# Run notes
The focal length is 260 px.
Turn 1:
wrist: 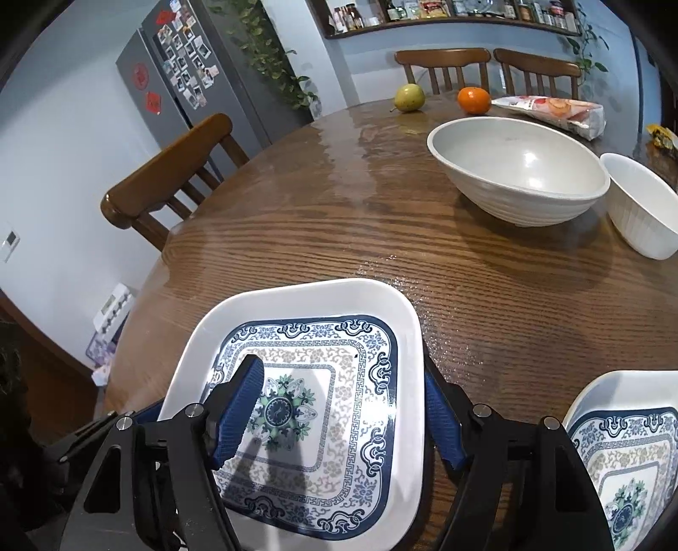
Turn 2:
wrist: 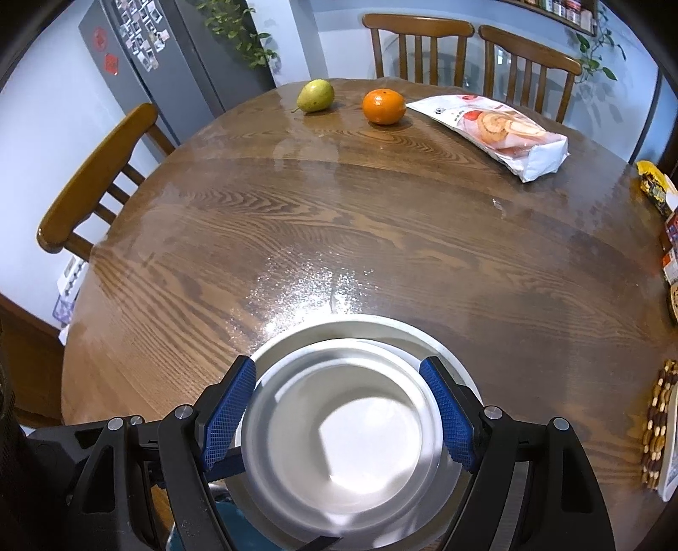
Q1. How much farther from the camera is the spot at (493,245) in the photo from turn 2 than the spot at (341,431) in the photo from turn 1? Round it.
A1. 9 cm

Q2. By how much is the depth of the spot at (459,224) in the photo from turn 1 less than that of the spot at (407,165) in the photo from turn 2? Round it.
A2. 9 cm

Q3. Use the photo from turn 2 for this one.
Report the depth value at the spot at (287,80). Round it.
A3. 103 cm

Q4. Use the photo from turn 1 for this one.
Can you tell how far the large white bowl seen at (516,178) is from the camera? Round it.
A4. 17 cm

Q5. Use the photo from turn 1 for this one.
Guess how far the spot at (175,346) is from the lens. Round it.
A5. 19 cm

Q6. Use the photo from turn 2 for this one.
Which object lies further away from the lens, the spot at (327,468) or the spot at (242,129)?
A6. the spot at (242,129)

